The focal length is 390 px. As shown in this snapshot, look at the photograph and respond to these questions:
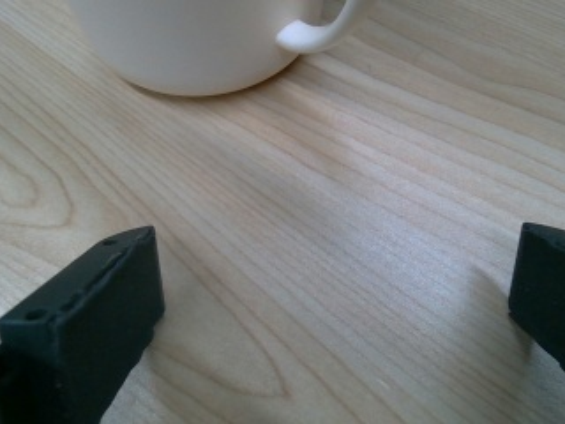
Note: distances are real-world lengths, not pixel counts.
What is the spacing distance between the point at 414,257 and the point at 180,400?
0.068 metres

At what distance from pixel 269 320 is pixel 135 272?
37mm

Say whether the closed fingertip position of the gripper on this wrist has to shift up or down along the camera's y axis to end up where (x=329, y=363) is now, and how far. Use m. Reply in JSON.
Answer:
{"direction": "down", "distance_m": 0.030}

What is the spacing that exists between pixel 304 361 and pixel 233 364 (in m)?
0.017

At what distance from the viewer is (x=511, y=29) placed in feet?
0.469

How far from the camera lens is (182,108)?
0.130 metres

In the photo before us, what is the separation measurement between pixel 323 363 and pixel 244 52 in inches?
3.50

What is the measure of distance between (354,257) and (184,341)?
0.158 ft

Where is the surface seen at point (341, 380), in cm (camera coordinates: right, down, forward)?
(1.4, 4.0, 8.9)

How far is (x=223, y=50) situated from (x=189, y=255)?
59mm

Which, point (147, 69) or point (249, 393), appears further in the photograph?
point (147, 69)

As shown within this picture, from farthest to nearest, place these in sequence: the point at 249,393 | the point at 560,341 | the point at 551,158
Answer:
the point at 551,158 → the point at 249,393 → the point at 560,341

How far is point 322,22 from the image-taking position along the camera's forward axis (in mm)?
149

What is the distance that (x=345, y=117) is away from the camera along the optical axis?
126 mm

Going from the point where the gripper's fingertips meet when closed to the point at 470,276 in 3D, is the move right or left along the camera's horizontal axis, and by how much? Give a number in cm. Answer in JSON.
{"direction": "right", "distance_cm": 3.5}

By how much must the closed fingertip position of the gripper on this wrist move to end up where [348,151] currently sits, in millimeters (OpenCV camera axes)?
(6, -26, 8)

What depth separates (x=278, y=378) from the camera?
0.090 m

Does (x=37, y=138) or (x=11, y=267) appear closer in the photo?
(x=11, y=267)

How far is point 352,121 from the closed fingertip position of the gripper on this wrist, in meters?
0.040

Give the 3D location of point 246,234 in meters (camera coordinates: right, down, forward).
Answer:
(-0.010, 0.006, 0.108)

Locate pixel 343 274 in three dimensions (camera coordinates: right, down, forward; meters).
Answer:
(0.016, 0.017, 0.101)

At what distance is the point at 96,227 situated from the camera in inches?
4.37

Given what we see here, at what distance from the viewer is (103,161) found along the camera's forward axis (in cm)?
12.1

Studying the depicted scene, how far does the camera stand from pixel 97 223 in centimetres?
11.1

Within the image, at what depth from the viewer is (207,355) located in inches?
3.68

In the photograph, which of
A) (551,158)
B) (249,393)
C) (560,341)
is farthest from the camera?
(551,158)

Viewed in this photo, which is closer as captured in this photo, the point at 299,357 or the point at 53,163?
the point at 299,357
